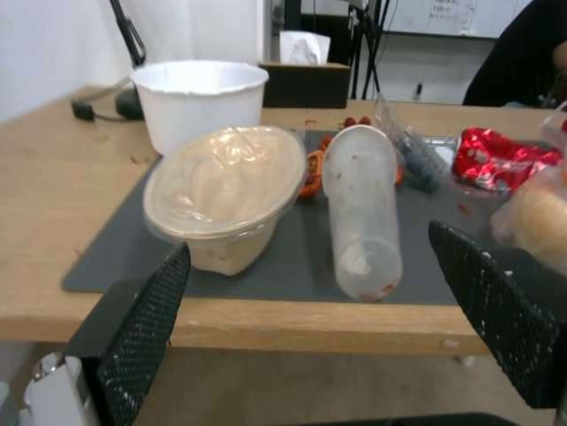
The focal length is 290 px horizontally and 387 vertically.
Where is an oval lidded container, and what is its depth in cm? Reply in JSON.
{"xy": [225, 189], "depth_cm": 32.3}
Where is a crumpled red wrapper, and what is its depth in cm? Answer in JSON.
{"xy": [502, 157], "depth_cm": 43.0}
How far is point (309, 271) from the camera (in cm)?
28.6
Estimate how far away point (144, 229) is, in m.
0.33
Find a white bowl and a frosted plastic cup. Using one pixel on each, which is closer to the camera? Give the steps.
White bowl: pixel (197, 98), depth ~ 39.6 cm
Frosted plastic cup: pixel (364, 213), depth ~ 25.2 cm
Depths: 25.2 < 39.6
Answer: frosted plastic cup
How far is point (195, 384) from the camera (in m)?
1.09
